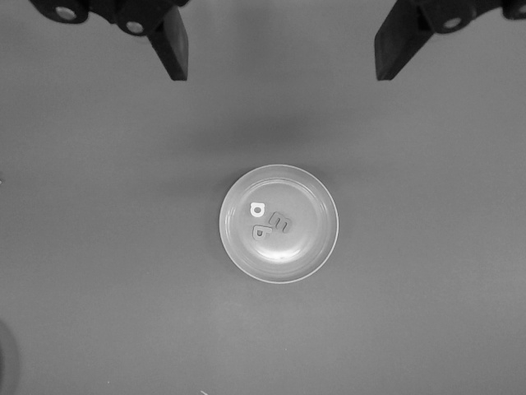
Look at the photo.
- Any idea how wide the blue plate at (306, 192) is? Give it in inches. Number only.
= 7.8
